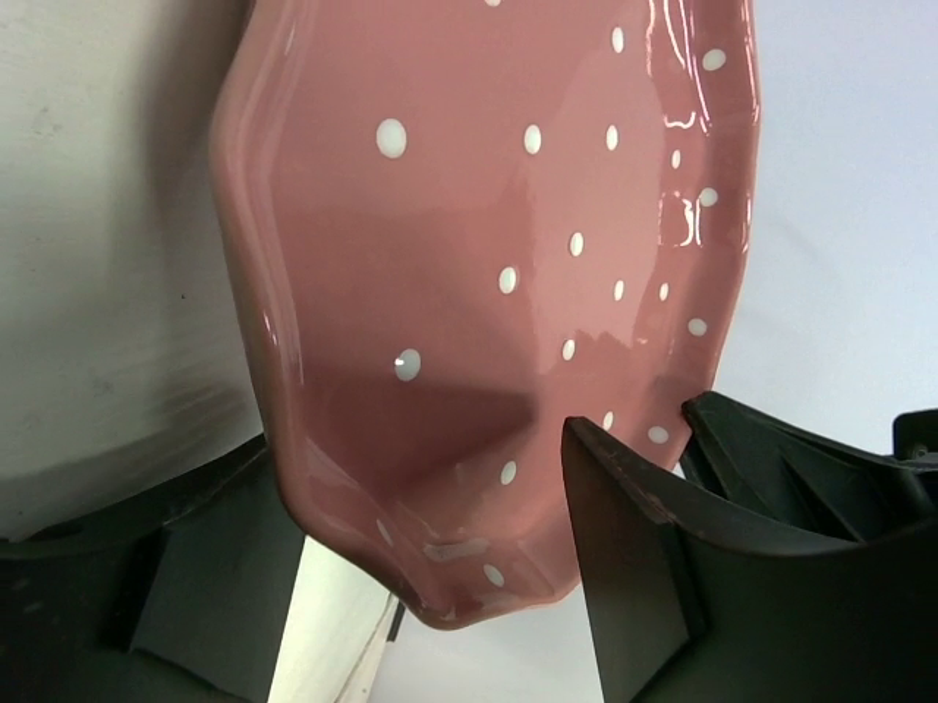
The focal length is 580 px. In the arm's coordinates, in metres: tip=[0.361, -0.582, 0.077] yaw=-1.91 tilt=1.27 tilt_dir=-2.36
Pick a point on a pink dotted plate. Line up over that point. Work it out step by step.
Pink dotted plate: pixel (487, 198)
Where the gripper would land: (442, 425)
Gap right in the picture ≈ 0.048 m
Gap up in the picture ≈ 0.033 m
Picture right, in the arm's axes = (cos(yaw), sin(yaw)) = (cos(-1.91), sin(-1.91)) = (-0.333, -0.943)
Picture up, in the arm's axes = (-sin(yaw), cos(yaw)) = (0.943, -0.333)
Move = gap right × picture right + gap up × picture up = 0.048 × (-0.333, -0.943) + 0.033 × (0.943, -0.333) = (0.015, -0.056) m
Target = tip + move = (0.361, -0.582) + (0.015, -0.056) = (0.376, -0.638) m
Distance to move = √(0.015² + (-0.056)²) = 0.058 m
Lined up to begin with (within 0.02 m)? 0.058 ≥ 0.02, so no
